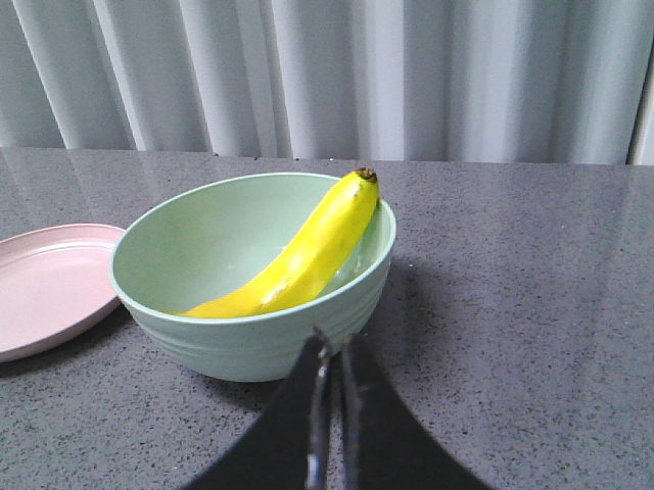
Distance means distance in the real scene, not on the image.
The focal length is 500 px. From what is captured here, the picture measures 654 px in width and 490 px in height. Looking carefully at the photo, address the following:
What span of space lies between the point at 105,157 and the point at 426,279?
57.9 cm

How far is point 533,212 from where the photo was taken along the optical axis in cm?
52.4

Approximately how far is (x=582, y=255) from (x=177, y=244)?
1.156 ft

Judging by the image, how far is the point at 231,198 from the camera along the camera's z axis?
43.0 centimetres

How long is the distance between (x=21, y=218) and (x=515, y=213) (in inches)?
22.76

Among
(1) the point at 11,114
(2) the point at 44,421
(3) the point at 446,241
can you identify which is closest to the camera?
(2) the point at 44,421

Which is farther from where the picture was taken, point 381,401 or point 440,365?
point 440,365

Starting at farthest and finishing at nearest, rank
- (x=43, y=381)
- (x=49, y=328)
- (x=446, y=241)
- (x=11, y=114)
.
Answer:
(x=11, y=114) > (x=446, y=241) > (x=49, y=328) > (x=43, y=381)

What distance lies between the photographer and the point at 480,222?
1.694ft

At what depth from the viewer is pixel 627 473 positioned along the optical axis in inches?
10.74

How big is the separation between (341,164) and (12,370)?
1.448ft

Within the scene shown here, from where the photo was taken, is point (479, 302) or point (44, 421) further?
point (479, 302)

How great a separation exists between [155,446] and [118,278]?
4.30 inches

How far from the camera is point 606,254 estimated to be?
44.8cm

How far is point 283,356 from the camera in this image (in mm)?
293

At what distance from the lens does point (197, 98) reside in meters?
0.732

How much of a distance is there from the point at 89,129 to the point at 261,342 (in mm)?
673

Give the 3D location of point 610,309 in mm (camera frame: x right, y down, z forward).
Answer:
(214, 58, 386)

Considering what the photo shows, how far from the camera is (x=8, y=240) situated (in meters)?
0.516

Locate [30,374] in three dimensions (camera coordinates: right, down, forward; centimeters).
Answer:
(-22.6, 10.5, 38.0)

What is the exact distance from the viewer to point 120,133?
80.2cm

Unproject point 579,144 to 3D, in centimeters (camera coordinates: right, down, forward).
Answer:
(30.3, -10.9, 61.4)
